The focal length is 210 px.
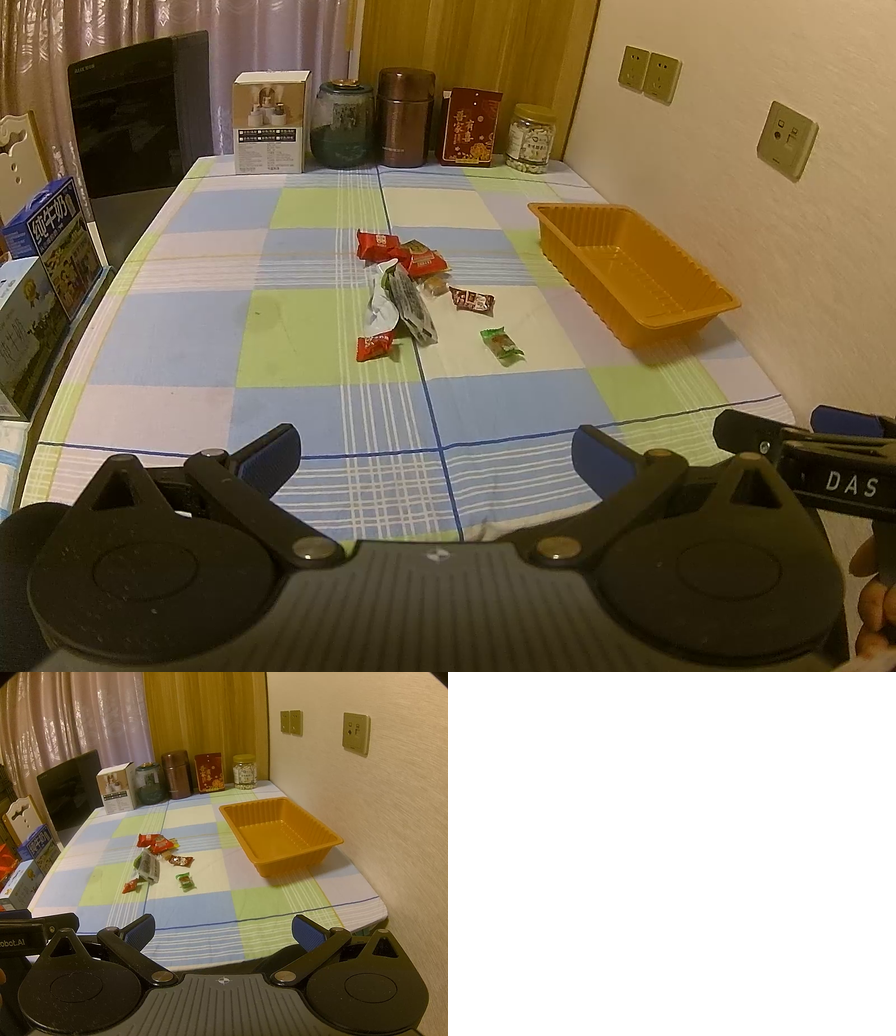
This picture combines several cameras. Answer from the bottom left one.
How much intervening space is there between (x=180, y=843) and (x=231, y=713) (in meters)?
0.612

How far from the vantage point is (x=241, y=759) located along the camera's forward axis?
0.764 meters

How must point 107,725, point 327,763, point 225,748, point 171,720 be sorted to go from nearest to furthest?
point 327,763, point 171,720, point 225,748, point 107,725

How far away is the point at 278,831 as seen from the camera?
21.91 inches

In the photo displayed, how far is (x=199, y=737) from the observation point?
29.96 inches

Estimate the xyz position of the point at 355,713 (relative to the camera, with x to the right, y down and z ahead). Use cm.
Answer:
(27.8, -31.8, 27.9)

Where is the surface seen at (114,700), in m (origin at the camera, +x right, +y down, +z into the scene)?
(-0.854, -1.325, 1.124)

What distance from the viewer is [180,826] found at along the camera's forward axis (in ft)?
2.071

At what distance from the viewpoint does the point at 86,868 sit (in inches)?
19.92

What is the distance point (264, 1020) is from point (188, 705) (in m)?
0.942

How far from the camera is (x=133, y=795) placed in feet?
2.540

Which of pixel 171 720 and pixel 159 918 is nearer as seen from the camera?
pixel 159 918

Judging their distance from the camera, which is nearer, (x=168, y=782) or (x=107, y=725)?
(x=168, y=782)

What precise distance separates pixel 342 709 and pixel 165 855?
21.80 inches

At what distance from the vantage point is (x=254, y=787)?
835 mm

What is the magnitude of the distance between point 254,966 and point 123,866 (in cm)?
39.4

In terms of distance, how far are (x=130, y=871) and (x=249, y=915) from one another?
0.311 meters

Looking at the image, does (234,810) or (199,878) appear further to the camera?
(234,810)

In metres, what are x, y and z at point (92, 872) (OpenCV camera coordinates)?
(-0.346, 0.016, 0.490)

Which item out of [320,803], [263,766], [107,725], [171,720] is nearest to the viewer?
[320,803]

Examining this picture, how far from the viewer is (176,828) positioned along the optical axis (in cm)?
62.5

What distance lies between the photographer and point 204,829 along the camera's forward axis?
60.0 cm

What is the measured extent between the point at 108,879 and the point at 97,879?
33 mm
